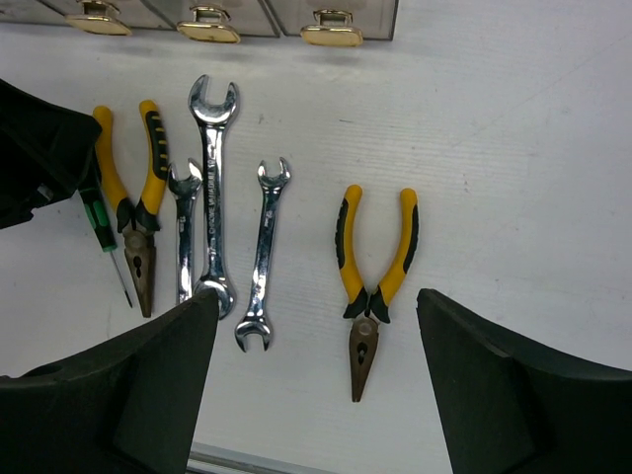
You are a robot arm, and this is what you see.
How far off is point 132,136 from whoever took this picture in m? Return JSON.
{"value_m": 0.302}

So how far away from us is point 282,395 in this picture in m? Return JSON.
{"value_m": 0.307}

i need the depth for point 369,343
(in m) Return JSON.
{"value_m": 0.285}

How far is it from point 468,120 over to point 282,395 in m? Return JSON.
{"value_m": 0.249}

